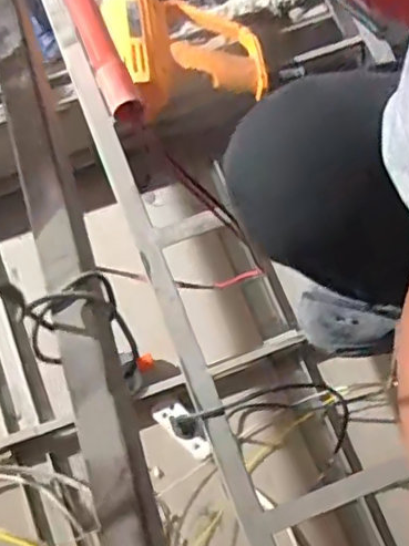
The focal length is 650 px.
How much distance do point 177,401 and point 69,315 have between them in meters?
0.644

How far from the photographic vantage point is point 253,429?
0.984 m

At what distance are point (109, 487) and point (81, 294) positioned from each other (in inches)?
4.22

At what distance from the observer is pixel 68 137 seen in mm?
1079

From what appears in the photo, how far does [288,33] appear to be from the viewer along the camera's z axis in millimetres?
1051

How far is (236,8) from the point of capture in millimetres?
1080

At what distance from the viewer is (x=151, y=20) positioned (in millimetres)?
850

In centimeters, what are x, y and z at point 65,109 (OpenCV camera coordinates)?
(-21.2, -24.9, 103.1)

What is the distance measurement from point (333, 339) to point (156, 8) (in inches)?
19.11

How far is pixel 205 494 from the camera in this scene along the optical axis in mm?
954

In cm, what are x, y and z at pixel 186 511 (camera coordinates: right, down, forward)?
(-2.6, 35.7, 94.1)

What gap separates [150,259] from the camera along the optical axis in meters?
0.757

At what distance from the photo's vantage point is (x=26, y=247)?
1.136 metres

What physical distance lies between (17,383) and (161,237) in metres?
0.415

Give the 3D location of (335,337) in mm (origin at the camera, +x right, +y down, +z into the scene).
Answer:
(146, 73, 711)

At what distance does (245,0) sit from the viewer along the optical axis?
109.4cm
